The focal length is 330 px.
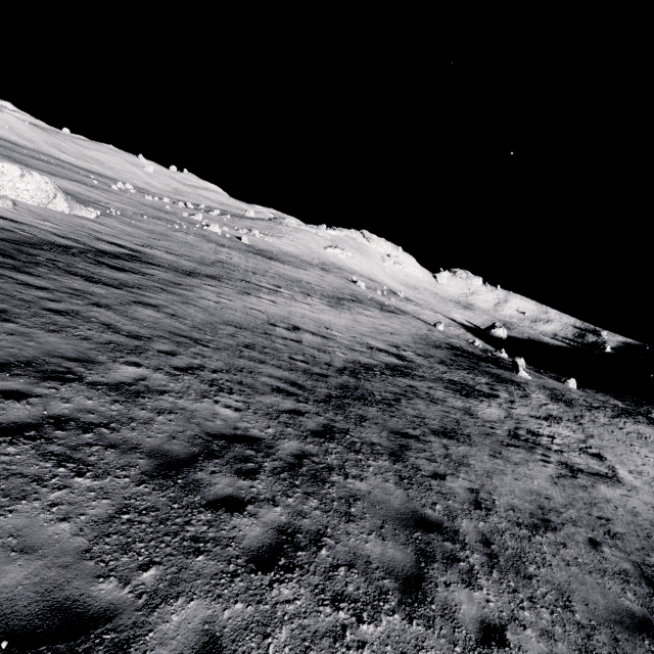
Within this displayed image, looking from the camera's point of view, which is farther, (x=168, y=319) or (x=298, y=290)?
(x=298, y=290)

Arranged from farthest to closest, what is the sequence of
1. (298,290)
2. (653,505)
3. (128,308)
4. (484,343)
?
(484,343), (298,290), (653,505), (128,308)

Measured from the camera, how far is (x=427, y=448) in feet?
33.2

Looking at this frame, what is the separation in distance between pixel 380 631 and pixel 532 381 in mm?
30990

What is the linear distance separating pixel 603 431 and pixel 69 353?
27.7m

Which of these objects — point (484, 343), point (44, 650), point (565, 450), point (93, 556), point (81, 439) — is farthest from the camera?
point (484, 343)

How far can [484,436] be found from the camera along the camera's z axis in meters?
13.6

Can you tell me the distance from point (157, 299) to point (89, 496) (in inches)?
446

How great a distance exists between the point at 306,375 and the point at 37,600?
954 centimetres

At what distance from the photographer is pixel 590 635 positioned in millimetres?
5258

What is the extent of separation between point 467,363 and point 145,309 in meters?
25.8

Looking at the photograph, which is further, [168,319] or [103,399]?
[168,319]

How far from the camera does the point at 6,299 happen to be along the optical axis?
878 cm

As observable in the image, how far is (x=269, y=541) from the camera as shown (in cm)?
462

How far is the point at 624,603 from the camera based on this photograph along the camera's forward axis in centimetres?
642

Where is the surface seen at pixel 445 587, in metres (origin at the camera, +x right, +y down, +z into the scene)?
(1.82, 4.01, 5.05)

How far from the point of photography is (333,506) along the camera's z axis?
5902 mm

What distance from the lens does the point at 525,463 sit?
1236cm

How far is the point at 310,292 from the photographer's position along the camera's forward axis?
1332 inches

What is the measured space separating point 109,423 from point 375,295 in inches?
2312

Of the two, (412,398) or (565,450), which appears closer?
(412,398)

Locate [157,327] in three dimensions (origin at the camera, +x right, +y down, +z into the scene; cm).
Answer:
(-578, 2, 1118)

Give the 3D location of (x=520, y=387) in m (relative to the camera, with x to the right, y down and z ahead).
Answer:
(15.10, 4.74, 25.50)
